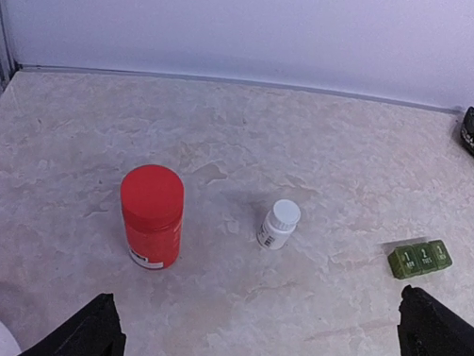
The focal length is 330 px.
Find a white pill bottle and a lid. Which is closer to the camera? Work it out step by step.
White pill bottle: at (283, 218), depth ≈ 32.3 cm
Lid: at (151, 188), depth ≈ 25.3 cm
Comparison: 25.3 < 32.3
Closer: lid
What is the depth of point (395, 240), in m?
0.406
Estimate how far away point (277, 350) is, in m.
0.281
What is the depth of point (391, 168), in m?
0.504
